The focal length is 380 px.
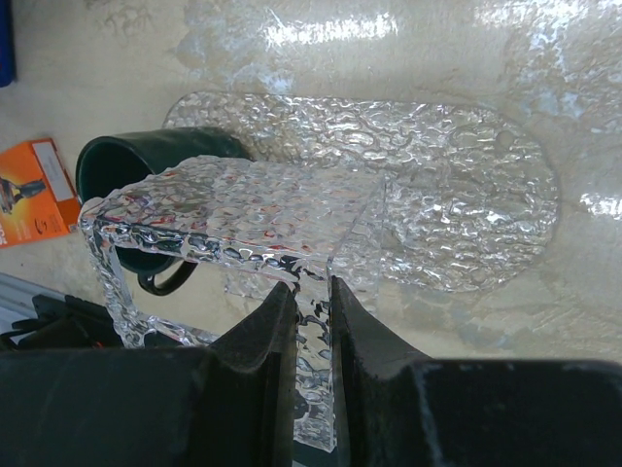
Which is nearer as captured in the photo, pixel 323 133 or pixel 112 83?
pixel 323 133

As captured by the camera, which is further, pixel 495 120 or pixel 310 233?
pixel 495 120

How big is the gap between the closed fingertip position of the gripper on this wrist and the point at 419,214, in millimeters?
117

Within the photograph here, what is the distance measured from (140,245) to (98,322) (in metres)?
0.391

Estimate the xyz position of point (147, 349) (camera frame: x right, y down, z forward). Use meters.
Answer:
(-0.016, 0.010, 0.035)

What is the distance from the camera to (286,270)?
0.405ft

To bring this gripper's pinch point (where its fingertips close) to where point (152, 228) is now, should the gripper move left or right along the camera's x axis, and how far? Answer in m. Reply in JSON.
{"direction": "left", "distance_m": 0.058}

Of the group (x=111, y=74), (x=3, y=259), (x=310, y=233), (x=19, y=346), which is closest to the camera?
(x=310, y=233)

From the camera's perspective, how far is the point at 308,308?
12.9cm

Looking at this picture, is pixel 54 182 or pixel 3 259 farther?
pixel 3 259

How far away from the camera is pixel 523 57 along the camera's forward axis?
0.620 feet

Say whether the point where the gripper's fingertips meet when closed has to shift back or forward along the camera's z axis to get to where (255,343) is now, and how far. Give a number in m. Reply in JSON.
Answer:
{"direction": "back", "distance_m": 0.067}

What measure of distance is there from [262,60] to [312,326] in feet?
0.641

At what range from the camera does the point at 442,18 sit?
19.9 centimetres

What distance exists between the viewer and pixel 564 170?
0.649 ft

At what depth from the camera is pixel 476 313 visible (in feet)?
0.815

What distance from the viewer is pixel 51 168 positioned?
386 millimetres

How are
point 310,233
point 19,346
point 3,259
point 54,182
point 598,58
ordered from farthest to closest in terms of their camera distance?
point 3,259, point 19,346, point 54,182, point 598,58, point 310,233

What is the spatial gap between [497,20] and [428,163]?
0.079 meters

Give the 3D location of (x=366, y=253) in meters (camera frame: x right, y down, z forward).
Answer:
(0.025, 0.007, 0.202)

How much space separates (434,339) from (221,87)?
23.7cm

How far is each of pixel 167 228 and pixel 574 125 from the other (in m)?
0.197

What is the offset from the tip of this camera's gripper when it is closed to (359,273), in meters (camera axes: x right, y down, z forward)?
(0.023, 0.001, 0.058)

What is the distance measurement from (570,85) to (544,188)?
0.052 m

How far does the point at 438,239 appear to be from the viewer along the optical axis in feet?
0.791

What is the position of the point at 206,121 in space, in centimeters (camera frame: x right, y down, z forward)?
(-8.6, -9.1, 29.2)

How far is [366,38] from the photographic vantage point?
21.9cm
